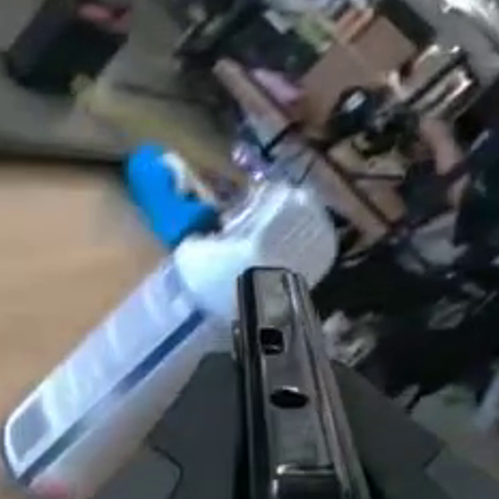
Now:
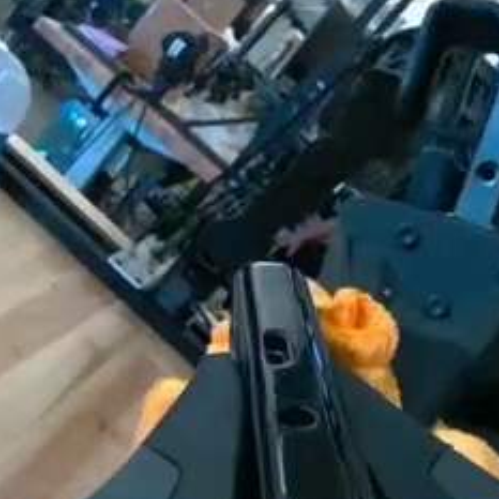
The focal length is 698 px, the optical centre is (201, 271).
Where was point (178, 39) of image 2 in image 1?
[355, 95]
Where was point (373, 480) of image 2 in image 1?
on the gripper
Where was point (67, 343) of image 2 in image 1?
hidden
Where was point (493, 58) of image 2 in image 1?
out of view
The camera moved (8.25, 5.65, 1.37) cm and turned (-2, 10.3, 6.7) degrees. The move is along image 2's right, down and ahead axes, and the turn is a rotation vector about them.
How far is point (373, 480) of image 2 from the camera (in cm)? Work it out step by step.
Same point in image 1: it moves with the camera, so can't triangulate
Estimated depth ≈ 7.0 cm
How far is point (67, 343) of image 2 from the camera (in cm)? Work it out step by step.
Same point in image 1: hidden, so can't triangulate
Estimated depth ≈ 61.5 cm
